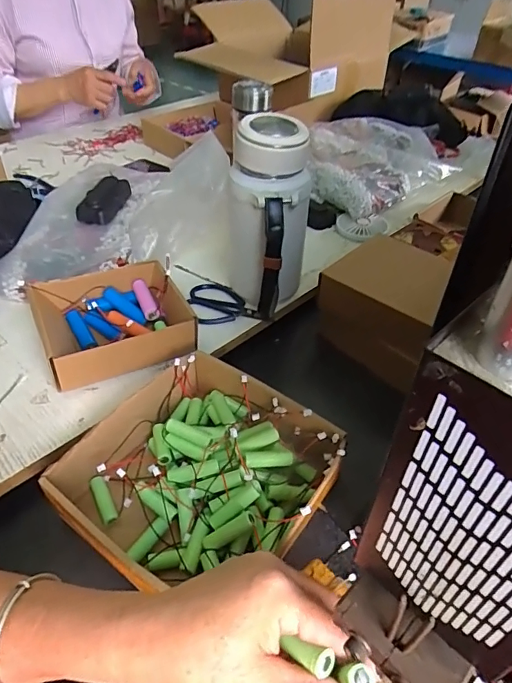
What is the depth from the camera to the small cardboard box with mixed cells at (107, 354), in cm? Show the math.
Opposite edges: (40, 340), (183, 297)
Actual size parallel to the image plane ≈ 17.7 cm
Size in the image = √((183 − 40)² + (340 − 297)²) = 149 px
Focal length ≈ 470 px
Depth = focal length × actual size / size in the image = 470 × 17.7 / 149 = 55.8 cm
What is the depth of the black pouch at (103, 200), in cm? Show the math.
Opposite edges: (123, 179), (85, 224)
Actual size parallel to the image plane ≈ 8.8 cm
Size in the image = √((123 − 85)² + (224 − 179)²) = 59 px
Depth = focal length × actual size / size in the image = 470 × 8.8 / 59 = 70.1 cm
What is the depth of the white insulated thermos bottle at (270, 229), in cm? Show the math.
Opposite edges: (269, 112), (269, 319)
Actual size parallel to the image plane ≈ 26.0 cm
Size in the image = 319 − 112 = 207 px
Depth = focal length × actual size / size in the image = 470 × 26.0 / 207 = 59.0 cm
